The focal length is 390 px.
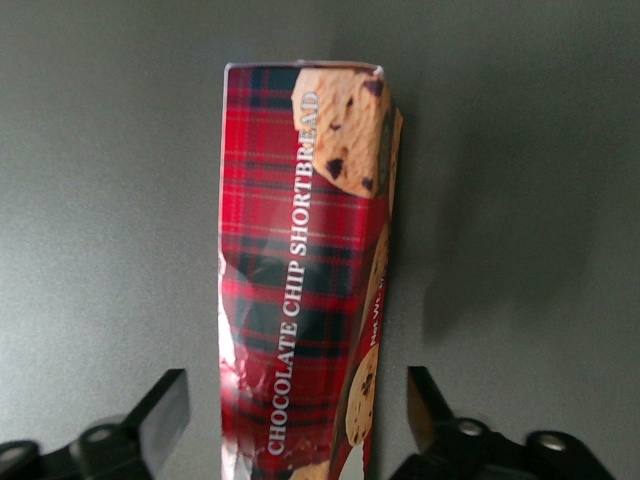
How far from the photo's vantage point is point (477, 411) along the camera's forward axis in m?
0.18

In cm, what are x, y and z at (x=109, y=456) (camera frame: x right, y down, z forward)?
(-5.2, 5.2, 9.4)

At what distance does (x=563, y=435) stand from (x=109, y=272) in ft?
0.71

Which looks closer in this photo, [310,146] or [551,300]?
[310,146]

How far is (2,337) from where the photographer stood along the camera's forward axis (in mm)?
239

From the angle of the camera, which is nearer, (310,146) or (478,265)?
(310,146)

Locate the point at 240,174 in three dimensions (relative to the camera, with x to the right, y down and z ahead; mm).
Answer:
(-21, -18, 101)

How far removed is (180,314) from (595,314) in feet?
0.65

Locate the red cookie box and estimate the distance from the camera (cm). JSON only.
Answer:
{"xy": [300, 280], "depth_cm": 10.0}

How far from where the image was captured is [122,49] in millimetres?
194

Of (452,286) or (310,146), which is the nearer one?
(310,146)

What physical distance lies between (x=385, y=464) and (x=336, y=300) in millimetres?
137

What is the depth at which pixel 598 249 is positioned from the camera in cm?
16.0

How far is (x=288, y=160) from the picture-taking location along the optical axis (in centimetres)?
9.7

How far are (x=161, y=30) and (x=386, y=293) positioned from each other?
168 millimetres

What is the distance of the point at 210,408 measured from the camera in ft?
0.70

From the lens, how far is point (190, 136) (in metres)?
0.19

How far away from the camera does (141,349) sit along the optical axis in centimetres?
21.8
